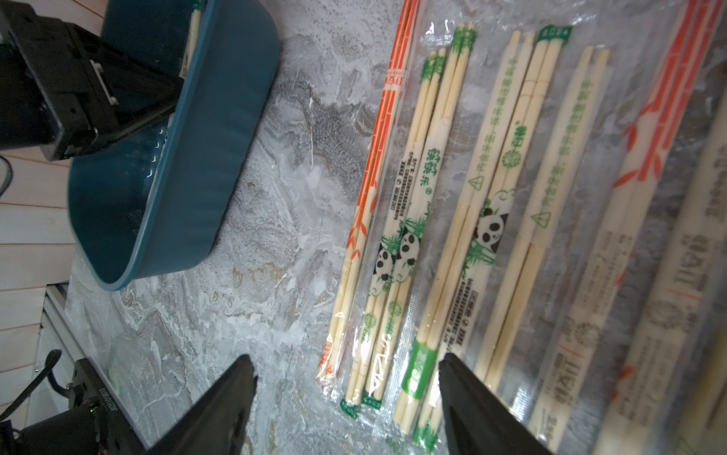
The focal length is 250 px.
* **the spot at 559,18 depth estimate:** 11.8 cm
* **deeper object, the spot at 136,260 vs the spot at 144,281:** The spot at 144,281
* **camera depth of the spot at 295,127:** 19.3 cm
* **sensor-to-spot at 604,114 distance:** 10.8 cm
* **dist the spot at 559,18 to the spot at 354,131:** 11.2 cm
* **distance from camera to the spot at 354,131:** 16.9 cm
